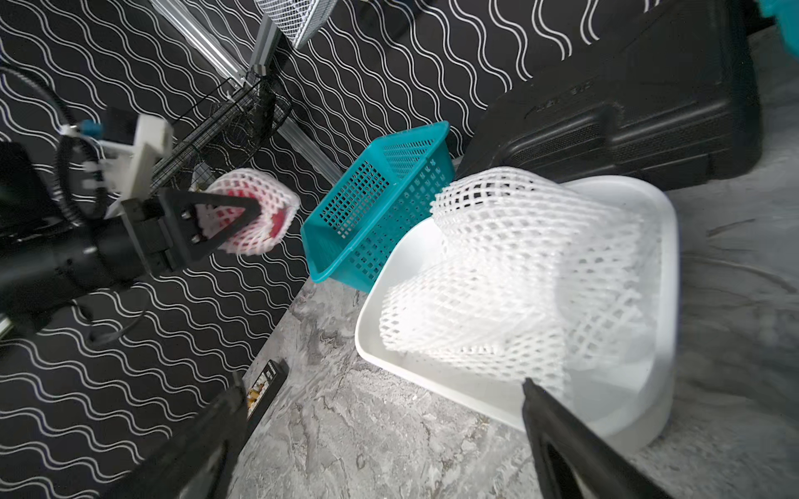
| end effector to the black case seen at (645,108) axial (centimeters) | 15.8 |
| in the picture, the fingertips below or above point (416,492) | above |
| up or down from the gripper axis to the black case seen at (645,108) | up |
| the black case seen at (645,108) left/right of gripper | right |
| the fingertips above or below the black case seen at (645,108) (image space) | below |
